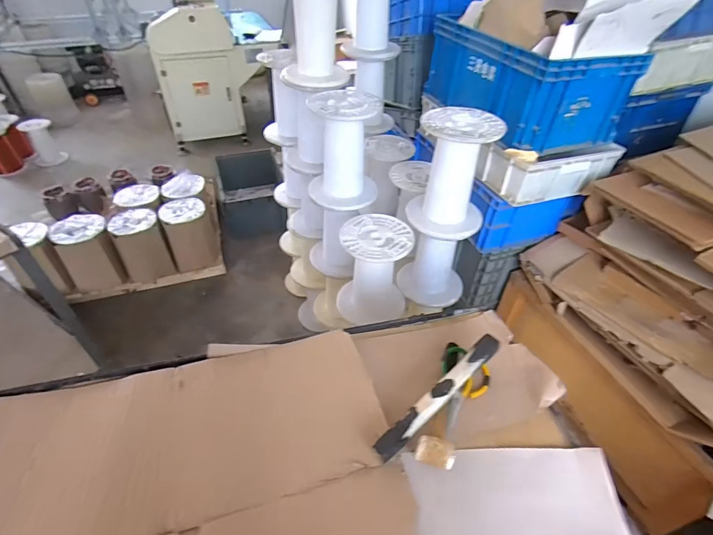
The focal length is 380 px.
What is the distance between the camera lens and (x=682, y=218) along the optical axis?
1012 millimetres

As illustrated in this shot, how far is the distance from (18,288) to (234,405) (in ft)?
5.480

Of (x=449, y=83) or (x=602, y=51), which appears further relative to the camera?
(x=449, y=83)

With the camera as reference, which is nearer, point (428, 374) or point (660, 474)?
point (428, 374)

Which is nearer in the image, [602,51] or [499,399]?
[499,399]

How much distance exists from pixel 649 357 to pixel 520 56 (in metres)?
0.933

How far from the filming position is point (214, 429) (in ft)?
2.328

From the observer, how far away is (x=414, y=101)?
1.641 metres

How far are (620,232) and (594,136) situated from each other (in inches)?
12.70

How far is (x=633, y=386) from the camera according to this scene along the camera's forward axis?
1.164 meters

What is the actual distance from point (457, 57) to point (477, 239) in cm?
62.6

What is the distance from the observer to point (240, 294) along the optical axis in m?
2.196

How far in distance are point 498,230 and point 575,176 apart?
0.946ft

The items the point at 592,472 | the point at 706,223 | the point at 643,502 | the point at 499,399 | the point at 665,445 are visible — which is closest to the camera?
the point at 592,472

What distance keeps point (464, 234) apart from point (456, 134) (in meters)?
0.292

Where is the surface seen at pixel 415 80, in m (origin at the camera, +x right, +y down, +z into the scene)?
(0.249, -0.787, 1.621)

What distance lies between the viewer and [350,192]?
1.182m

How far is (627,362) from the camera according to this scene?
1158 millimetres

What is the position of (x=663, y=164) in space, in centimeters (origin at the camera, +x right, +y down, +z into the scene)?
(90.0, -30.1, 113.0)

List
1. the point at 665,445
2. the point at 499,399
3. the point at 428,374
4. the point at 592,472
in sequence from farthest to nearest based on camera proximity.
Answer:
the point at 665,445, the point at 428,374, the point at 499,399, the point at 592,472

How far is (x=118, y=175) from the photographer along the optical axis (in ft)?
7.780

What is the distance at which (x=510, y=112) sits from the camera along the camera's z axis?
3.740 ft

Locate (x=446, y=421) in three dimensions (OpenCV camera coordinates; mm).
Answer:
(163, 280, 700)
